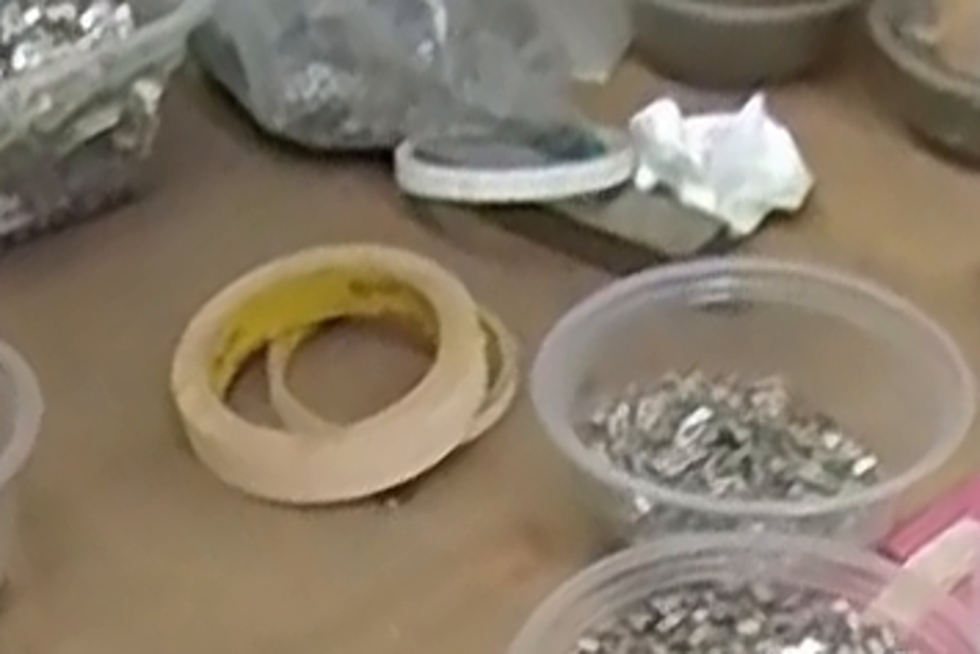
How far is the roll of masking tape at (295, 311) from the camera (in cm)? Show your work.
Opposite edges: (170, 373), (490, 373)
Physical size ≈ 10.2 cm
Apparent size = 490 − 170 = 320 px
Focal length ≈ 1870 px
Distance from the camera = focal length × physical size ÷ apparent size = 1870 × 10.2 ÷ 320 = 59.6 cm
